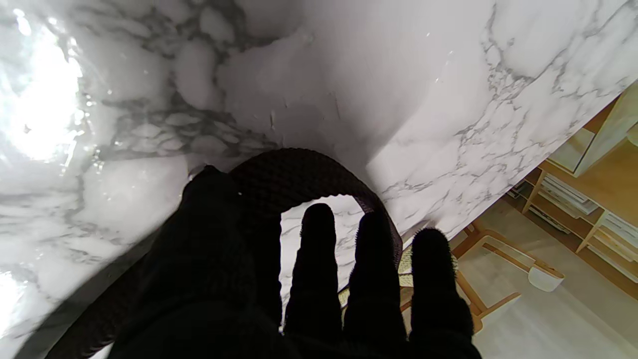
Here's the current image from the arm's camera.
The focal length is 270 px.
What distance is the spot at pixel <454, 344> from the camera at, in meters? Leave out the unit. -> 0.090
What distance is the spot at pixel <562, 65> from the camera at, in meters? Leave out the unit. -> 0.212
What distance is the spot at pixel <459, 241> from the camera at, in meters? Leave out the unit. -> 0.625
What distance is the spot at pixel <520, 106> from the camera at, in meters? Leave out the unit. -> 0.226
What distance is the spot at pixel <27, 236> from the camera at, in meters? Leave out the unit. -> 0.097
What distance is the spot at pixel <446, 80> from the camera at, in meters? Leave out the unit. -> 0.154
